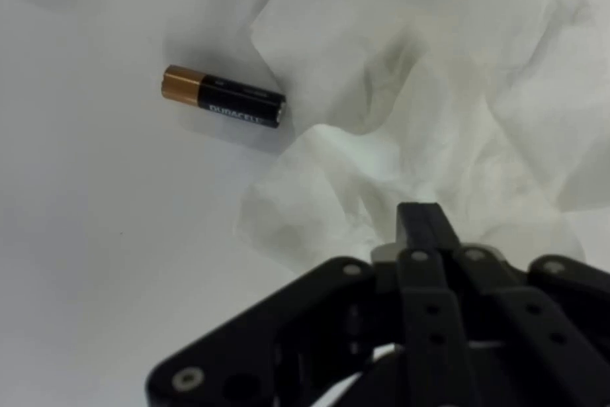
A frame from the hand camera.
The camera's distance to the battery @ <225, 96> comes out to 18.3 cm.
A gripper closing on the battery @ <225, 96> needs an opening of about 1.4 cm.
Measured end to end, the battery @ <225, 96> is approximately 4.8 cm.
